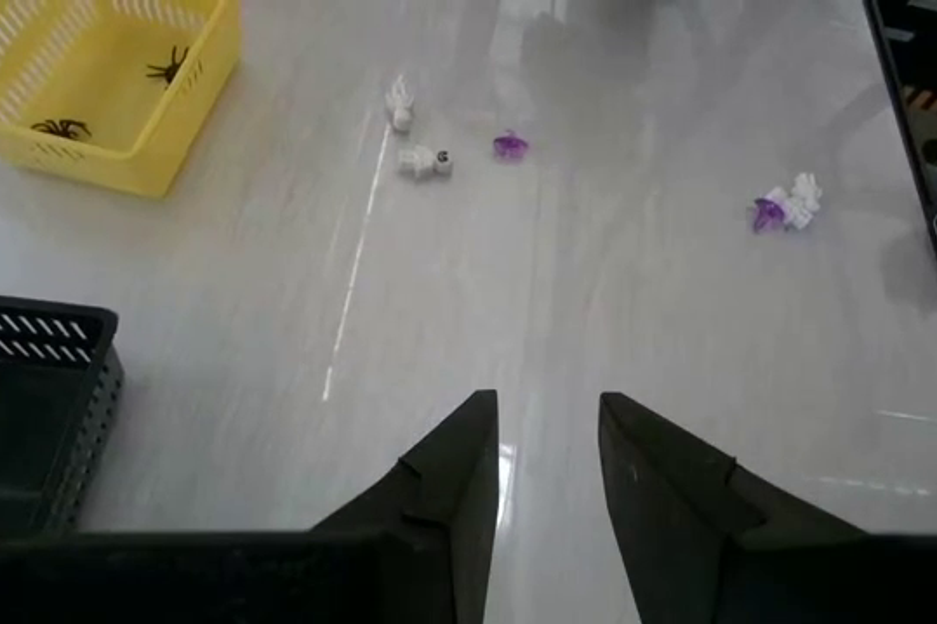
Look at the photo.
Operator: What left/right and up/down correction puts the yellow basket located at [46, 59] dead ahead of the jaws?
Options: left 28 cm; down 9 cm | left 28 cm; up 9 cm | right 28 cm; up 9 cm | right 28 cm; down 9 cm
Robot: left 28 cm; up 9 cm
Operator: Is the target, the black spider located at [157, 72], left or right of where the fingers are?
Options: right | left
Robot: left
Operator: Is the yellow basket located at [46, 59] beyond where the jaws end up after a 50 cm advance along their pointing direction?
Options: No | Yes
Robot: No
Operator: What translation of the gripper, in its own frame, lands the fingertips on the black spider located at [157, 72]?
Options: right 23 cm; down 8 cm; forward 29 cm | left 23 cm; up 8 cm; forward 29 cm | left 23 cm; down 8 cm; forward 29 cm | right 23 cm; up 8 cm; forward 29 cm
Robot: left 23 cm; up 8 cm; forward 29 cm
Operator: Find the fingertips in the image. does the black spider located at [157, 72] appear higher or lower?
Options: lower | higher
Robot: higher
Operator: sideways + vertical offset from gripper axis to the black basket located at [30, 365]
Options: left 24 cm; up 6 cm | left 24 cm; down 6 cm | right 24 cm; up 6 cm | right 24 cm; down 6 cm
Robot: left 24 cm; down 6 cm
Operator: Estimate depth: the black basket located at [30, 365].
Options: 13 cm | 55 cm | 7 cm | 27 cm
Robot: 27 cm
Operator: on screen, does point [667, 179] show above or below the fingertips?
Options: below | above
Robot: above
